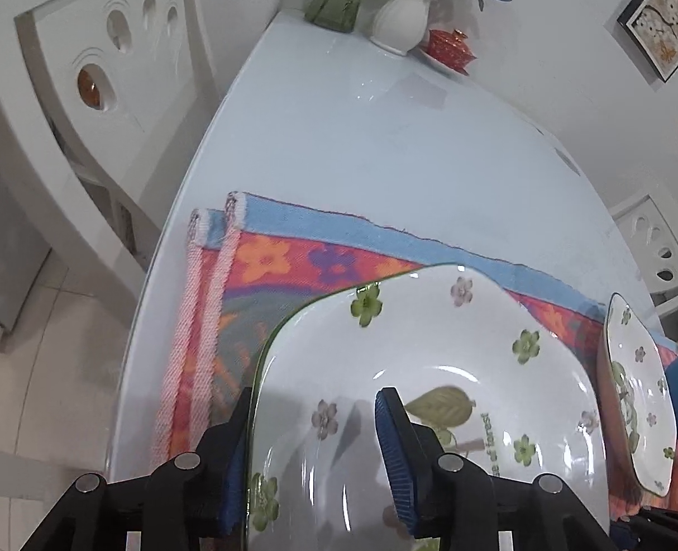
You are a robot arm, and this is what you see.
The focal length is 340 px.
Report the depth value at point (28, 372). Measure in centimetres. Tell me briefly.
Along the camera's viewing axis, point (28, 372) is 60.5 cm out.
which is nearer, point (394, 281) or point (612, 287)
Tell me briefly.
Comparing point (394, 281) and point (612, 287), the smaller distance from the camera belongs to point (394, 281).
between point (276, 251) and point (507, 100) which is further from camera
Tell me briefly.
Measured from the camera, the farther of point (276, 251) and point (507, 100) is point (507, 100).
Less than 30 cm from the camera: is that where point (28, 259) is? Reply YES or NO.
NO
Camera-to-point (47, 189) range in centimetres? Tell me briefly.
The range from the camera to point (47, 189) is 12.9 cm.
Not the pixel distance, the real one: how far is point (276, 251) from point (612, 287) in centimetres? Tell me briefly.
The distance separating point (276, 251) and point (612, 287) is roughly 44.1 cm.
